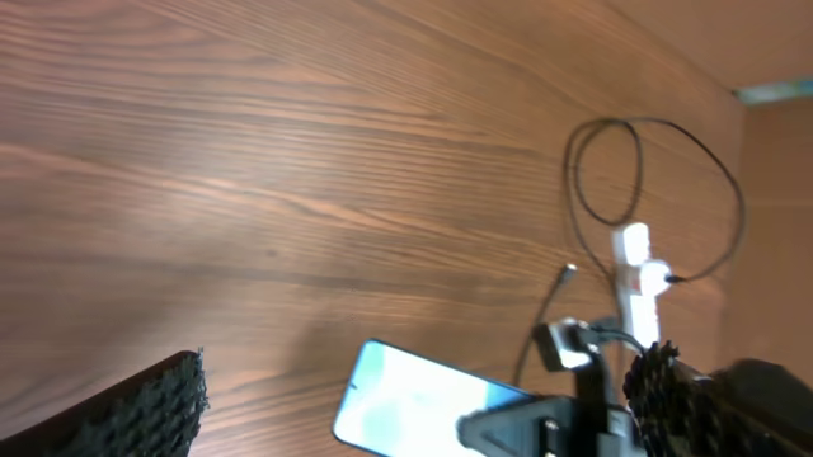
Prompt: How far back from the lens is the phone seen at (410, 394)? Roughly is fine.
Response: About 307 millimeters.

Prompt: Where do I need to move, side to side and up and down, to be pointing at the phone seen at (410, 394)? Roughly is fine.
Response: 3 millimeters right, then 173 millimeters down.

